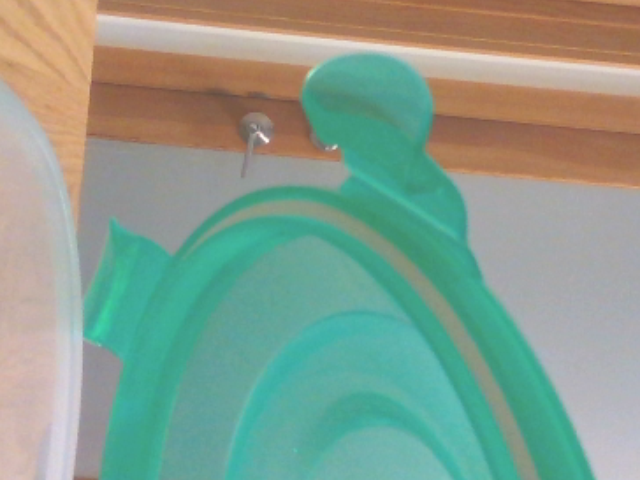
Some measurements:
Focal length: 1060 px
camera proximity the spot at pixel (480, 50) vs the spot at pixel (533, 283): the spot at pixel (480, 50)
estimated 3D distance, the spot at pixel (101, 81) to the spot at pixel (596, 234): 0.9 m
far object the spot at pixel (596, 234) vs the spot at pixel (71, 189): the spot at pixel (596, 234)
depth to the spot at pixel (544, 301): 2.0 m
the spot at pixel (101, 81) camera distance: 1.8 m
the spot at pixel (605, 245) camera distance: 1.9 m
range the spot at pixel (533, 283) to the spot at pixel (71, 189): 1.5 m
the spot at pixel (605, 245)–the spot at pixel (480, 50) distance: 0.5 m
